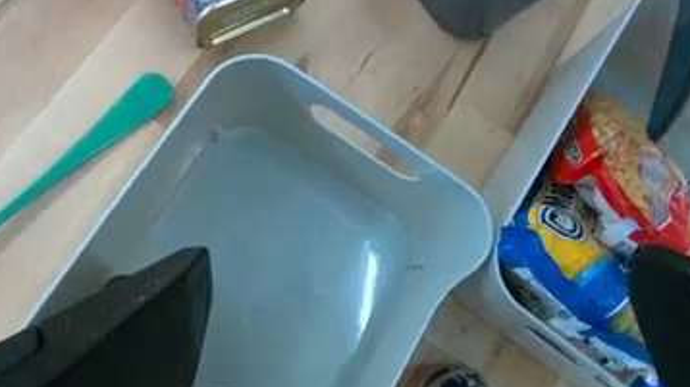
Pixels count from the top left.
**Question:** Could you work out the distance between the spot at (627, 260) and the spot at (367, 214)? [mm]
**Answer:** 131 mm.

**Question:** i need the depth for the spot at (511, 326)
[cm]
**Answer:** 30.1 cm.

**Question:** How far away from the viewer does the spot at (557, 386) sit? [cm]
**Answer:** 34.8 cm.

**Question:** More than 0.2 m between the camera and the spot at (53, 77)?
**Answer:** Yes.

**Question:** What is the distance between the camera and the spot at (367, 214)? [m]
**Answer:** 0.336 m.

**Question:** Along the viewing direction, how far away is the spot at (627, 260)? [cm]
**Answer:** 26.6 cm.

